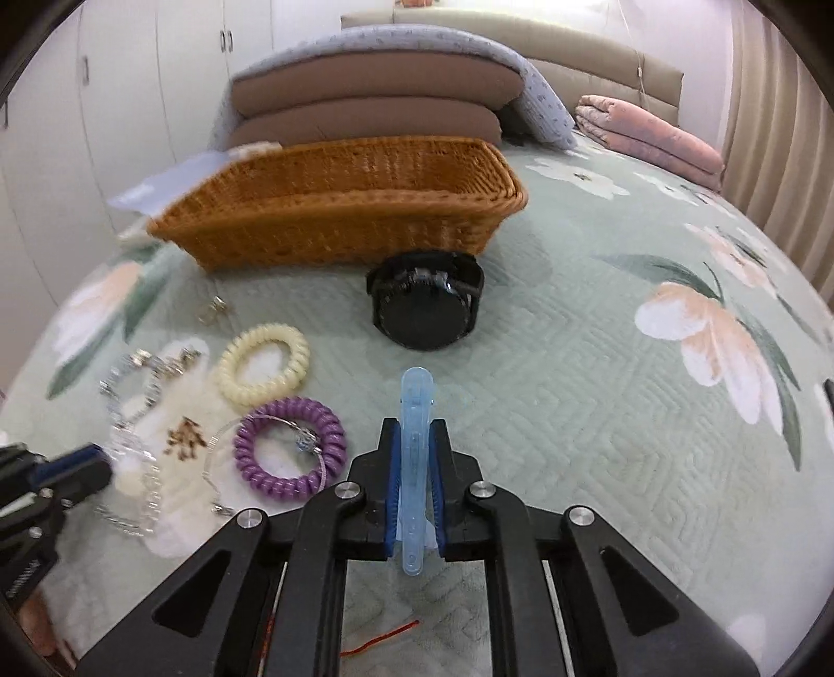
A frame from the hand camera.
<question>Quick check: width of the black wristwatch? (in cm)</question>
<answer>about 5.3 cm</answer>
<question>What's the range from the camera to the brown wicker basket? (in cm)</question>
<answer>about 16.2 cm</answer>
